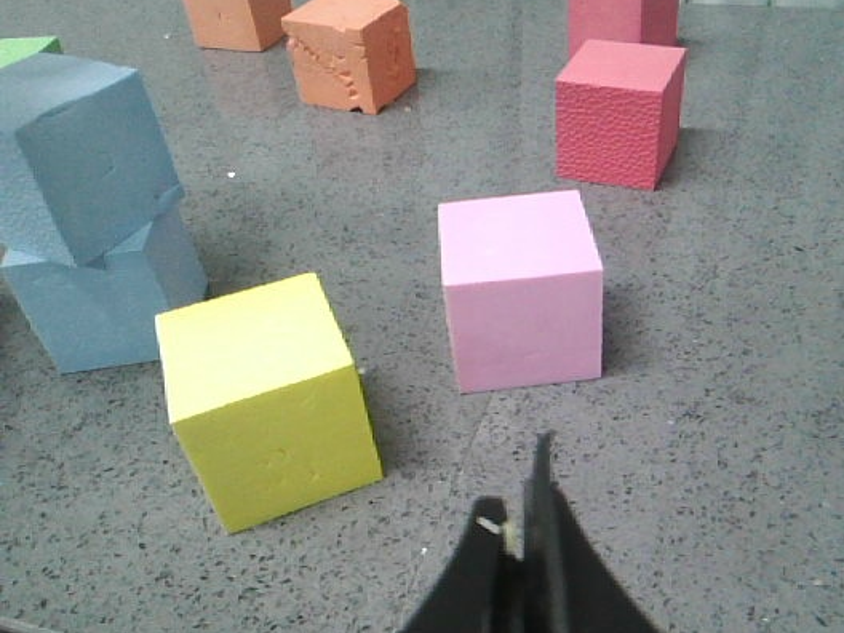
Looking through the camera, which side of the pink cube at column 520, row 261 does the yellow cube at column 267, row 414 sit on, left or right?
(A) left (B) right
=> (A) left
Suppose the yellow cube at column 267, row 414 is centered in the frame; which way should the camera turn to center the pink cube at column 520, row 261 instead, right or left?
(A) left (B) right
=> (B) right
